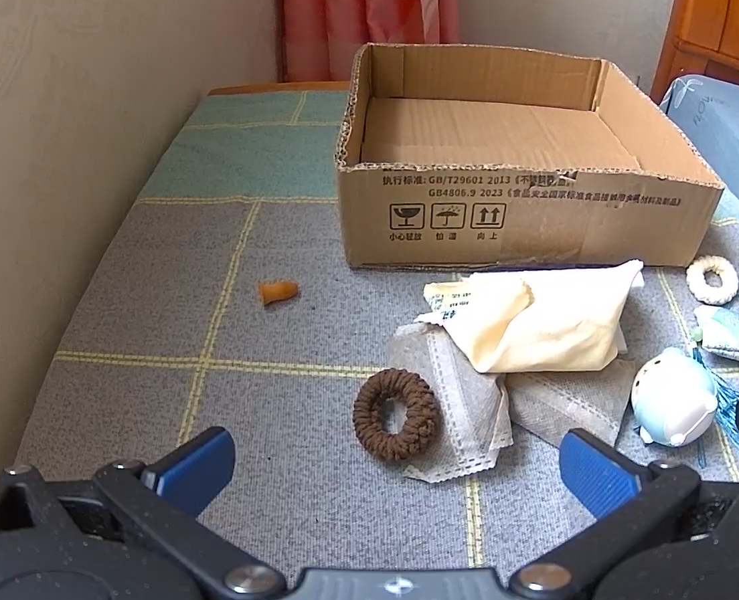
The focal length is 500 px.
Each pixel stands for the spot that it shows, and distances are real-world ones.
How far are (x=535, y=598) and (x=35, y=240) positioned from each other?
338 mm

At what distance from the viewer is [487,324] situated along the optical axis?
9.14 inches

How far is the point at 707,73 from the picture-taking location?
0.95 metres

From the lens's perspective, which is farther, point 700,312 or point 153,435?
point 700,312

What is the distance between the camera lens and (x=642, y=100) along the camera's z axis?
1.182 feet

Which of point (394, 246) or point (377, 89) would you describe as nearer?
point (394, 246)

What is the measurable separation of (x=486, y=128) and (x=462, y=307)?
24.6 cm

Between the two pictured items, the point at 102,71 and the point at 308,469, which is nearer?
the point at 308,469

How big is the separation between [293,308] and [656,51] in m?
1.37

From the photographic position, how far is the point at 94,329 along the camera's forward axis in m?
0.29

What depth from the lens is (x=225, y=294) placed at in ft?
1.01

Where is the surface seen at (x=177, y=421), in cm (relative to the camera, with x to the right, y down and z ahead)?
(-10.4, 6.4, 24.8)

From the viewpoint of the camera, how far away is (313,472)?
0.23 m

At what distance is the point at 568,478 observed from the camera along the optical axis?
0.12 meters

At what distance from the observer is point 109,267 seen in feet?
1.09

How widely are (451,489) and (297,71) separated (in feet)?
2.75

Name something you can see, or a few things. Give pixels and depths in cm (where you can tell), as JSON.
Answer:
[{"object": "pale blue plush toy", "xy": [672, 397], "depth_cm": 20.6}, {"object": "empty cardboard box", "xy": [511, 160]}, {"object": "brown hair scrunchie", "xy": [395, 415]}, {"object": "cream cloth", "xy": [545, 327], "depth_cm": 22.1}, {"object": "cream scrunchie", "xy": [713, 280], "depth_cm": 31.1}]

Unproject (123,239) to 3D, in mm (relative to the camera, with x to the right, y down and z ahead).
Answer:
(-191, -48, 352)
